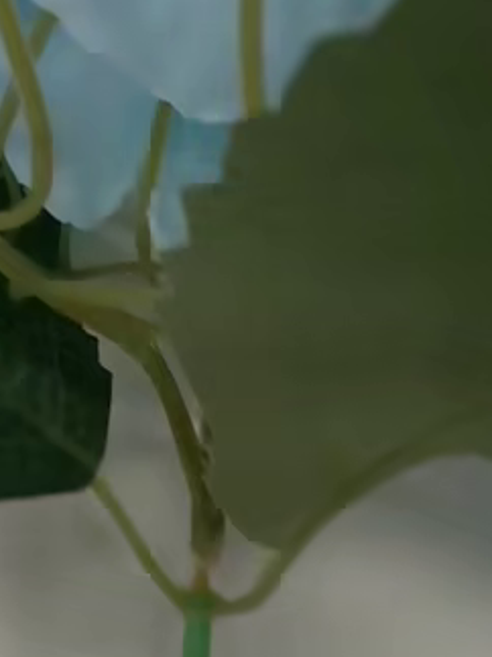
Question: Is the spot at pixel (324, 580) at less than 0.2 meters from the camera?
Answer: yes

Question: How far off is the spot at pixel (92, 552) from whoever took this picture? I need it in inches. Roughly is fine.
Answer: 5

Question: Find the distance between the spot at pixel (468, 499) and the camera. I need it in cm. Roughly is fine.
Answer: 14

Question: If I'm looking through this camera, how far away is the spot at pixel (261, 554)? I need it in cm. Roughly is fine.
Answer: 13

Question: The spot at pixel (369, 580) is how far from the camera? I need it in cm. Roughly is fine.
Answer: 14

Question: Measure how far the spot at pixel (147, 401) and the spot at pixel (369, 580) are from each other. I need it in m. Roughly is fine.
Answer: 0.05

